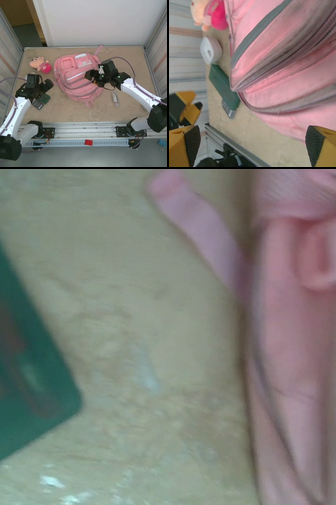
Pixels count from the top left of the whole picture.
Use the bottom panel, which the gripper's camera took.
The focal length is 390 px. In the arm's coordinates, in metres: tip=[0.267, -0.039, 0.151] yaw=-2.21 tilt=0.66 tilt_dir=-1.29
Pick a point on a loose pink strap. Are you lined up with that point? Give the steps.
Loose pink strap: pixel (195, 223)
Spot straight below the gripper: (70, 387)
Offset right in the image ~ 0.080 m
Offset up in the image ~ 0.098 m
Image right, in the arm's axes = (cos(yaw), sin(yaw)) = (cos(-2.21), sin(-2.21)) = (-0.597, -0.803)
Image up, in the arm's axes = (-sin(yaw), cos(yaw)) = (0.803, -0.597)
Move = offset right * image right + offset up * image up = 0.080 * (-0.597, -0.803) + 0.098 * (0.803, -0.597) = (0.031, -0.123) m
New position = tip + move = (0.267, -0.039) + (0.031, -0.123) = (0.298, -0.162) m
Distance to move = sqrt(0.031**2 + (-0.123)**2) = 0.127 m
Lined up (within 0.02 m)? 0.127 >= 0.02, so no
